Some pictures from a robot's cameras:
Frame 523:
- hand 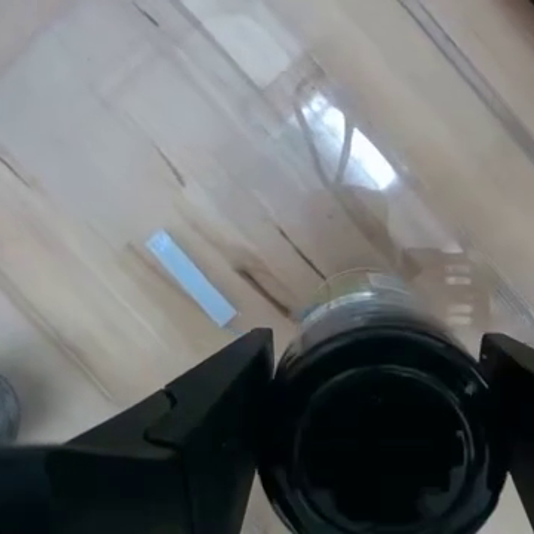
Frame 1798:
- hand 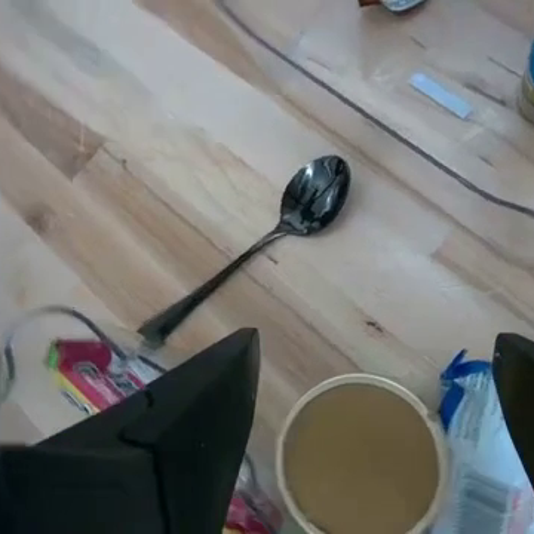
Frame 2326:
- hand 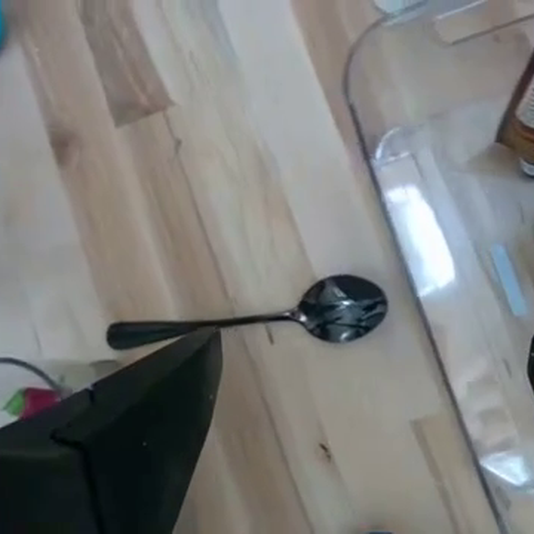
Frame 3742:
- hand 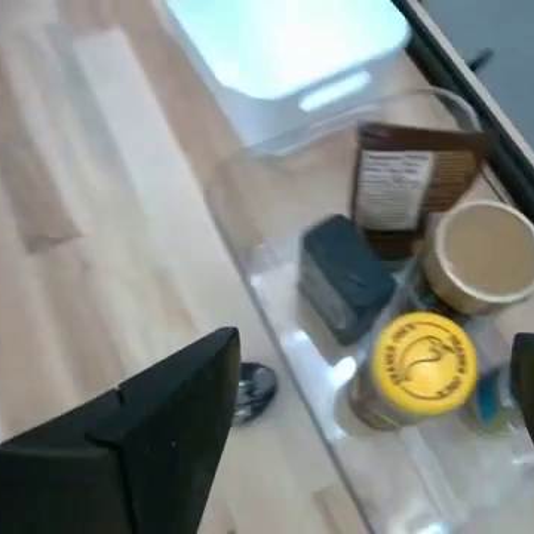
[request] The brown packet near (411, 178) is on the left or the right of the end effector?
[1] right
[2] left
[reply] 1
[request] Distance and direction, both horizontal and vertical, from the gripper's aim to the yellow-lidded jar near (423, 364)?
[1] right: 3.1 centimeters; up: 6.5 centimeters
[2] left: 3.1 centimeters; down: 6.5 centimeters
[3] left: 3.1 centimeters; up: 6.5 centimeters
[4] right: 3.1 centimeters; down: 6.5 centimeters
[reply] 4
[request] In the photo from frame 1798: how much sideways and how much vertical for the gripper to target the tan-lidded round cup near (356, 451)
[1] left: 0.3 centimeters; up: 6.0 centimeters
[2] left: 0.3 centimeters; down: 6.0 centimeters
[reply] 2
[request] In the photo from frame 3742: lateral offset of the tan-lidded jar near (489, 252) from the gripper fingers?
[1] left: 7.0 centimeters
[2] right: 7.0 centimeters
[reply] 2
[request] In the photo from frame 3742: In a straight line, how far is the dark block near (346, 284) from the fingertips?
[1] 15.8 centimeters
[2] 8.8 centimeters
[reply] 1
